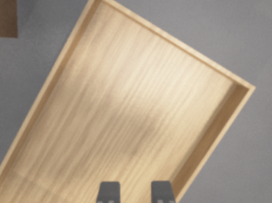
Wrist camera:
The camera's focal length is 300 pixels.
Question: Under 6 inches from the camera, the tray @ (110, 129)?
Answer: no

Question: In this picture, how far from the camera is the surface at (99, 19)?
Answer: approximately 7.5 inches

Question: Tell me the distance between the surface at (99, 19) and the tray @ (110, 129).
Answer: approximately 2.9 inches

